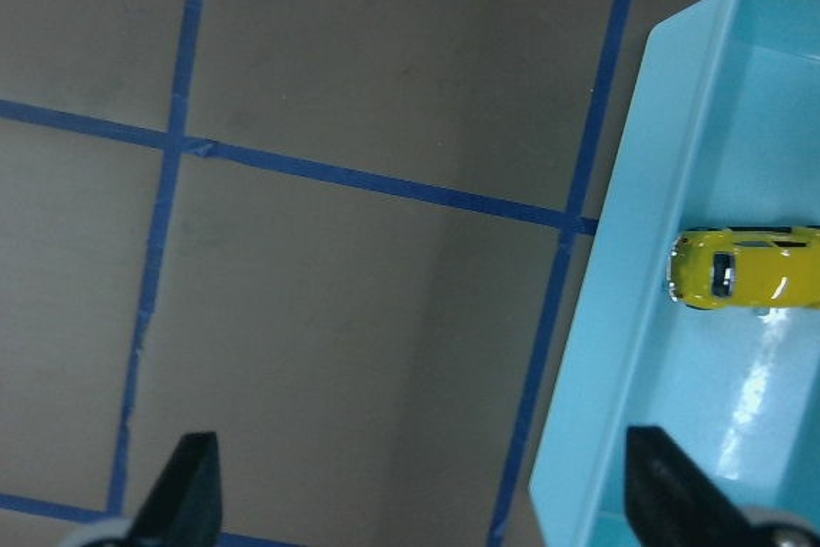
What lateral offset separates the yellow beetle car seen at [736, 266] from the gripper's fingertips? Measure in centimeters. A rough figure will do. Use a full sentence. The horizontal offset in the image from the tool tip to the yellow beetle car seen at [736, 266] is 19 centimetres to the right.
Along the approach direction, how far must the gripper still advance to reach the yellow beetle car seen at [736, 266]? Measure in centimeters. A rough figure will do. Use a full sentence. Only counting the approach direction, the yellow beetle car seen at [736, 266] is forward of the fingertip plane by 21 centimetres.
